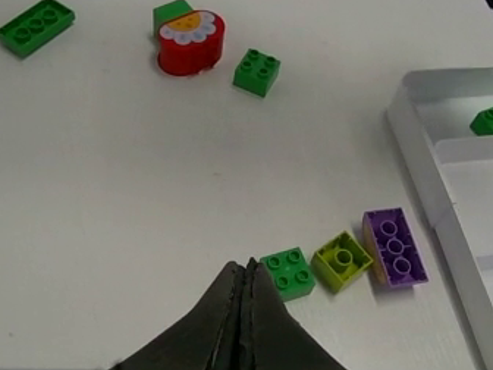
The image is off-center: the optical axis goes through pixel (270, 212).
Give the green square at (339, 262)'s coordinates in the camera frame, in cm, with axes x forward, y right, z down. 43.9, 5.3, 3.8
